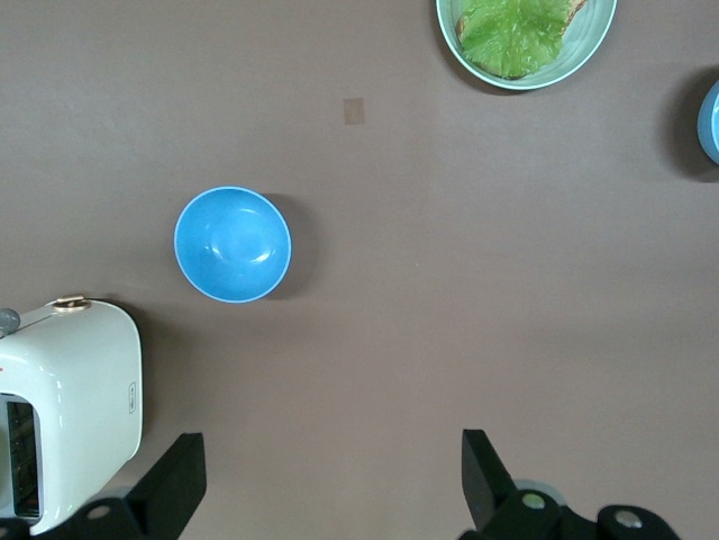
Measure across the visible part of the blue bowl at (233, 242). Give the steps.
Actual size ≈ 13.3 cm
Edge pixels: (232, 187), (232, 302)
Size in pixels = 302 − 187 = 115 px
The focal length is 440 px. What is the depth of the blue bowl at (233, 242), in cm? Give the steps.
Distance = focal length × actual size ÷ size in pixels = 440 × 13.3 ÷ 115 = 50.9 cm
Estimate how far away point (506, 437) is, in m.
0.604
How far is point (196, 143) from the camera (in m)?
0.530
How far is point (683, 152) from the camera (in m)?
0.527
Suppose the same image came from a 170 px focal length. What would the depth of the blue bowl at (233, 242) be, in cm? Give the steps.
Distance = focal length × actual size ÷ size in pixels = 170 × 13.3 ÷ 115 = 19.7 cm
